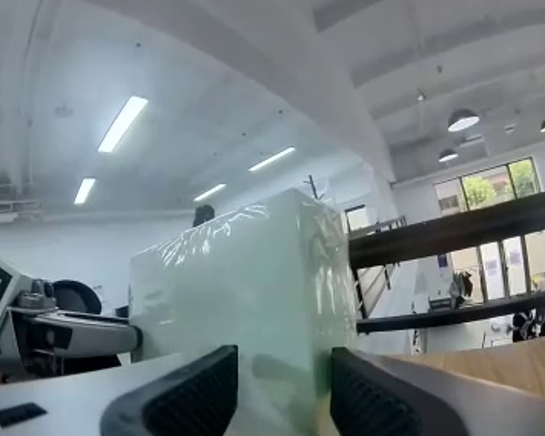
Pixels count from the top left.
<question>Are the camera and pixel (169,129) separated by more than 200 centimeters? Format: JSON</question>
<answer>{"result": true}</answer>
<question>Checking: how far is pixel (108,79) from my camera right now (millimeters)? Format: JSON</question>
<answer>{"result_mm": 2642}</answer>
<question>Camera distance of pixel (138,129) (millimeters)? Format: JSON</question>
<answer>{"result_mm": 3968}</answer>
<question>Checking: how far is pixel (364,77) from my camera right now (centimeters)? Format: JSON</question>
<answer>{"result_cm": 389.1}</answer>
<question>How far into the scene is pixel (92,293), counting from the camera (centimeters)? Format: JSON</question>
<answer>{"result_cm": 64.9}</answer>
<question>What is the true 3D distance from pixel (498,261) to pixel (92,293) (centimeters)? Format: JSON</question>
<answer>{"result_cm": 947.6}</answer>
